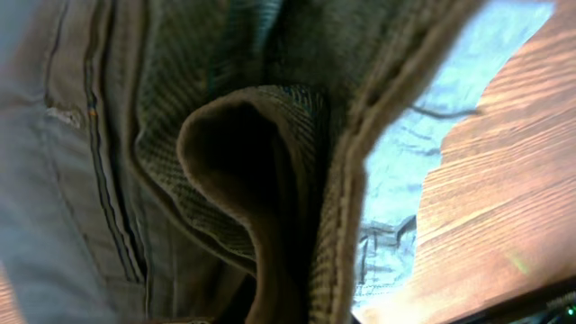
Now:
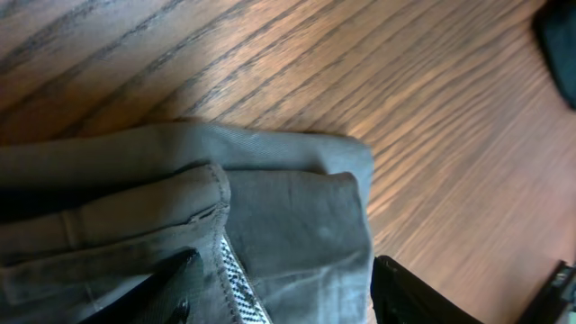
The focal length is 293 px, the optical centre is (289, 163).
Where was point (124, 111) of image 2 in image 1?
out of view
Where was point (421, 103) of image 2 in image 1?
out of view
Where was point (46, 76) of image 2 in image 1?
out of view
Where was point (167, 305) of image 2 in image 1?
on the gripper
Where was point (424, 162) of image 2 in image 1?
[562, 88]
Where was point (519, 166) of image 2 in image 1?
out of view
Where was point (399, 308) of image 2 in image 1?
on the gripper
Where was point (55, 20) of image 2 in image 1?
out of view
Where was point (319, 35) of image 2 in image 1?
out of view
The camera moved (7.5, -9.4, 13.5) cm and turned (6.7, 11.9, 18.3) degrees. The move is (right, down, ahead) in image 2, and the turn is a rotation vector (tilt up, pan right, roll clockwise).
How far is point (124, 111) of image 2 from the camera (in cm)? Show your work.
Same point in image 1: out of view, so can't triangulate
Depth by eye ~ 8.4 cm
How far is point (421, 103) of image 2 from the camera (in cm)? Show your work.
Same point in image 1: out of view, so can't triangulate
Depth by eye ~ 15.1 cm
